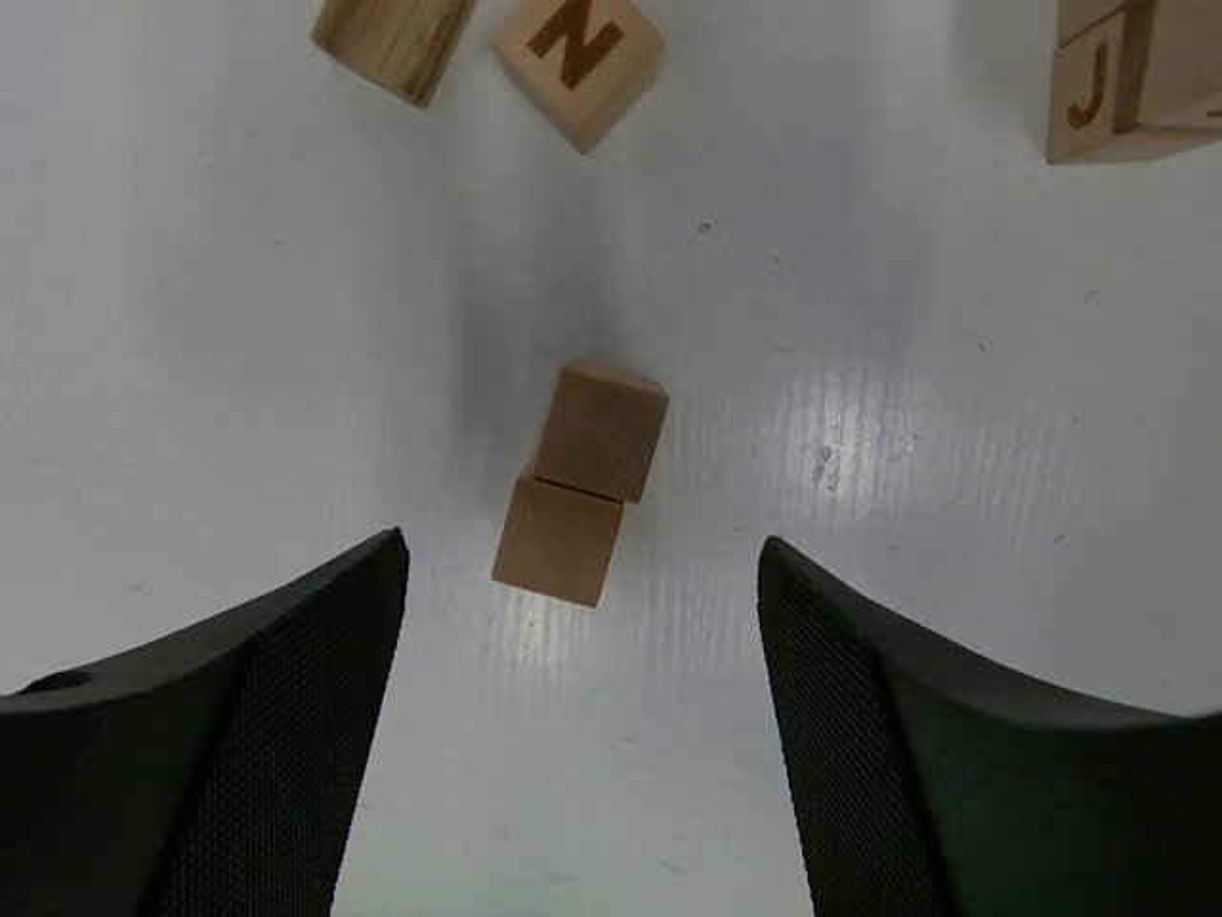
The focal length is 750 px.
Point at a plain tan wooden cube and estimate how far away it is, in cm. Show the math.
Position in the image: (558, 539)
Edge pixels: (505, 527), (612, 556)
Size in pixels = sqrt((612 - 505)^2 + (556 - 527)^2) = 111 px
Real size ≈ 2.9 cm
Depth = focal length * real size / size in pixels = 750 * 2.9 / 111 = 19.6 cm
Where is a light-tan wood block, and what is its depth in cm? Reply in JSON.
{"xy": [583, 58], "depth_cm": 17.6}
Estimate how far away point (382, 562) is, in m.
0.136
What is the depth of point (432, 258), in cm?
21.5
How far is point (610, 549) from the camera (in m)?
0.198
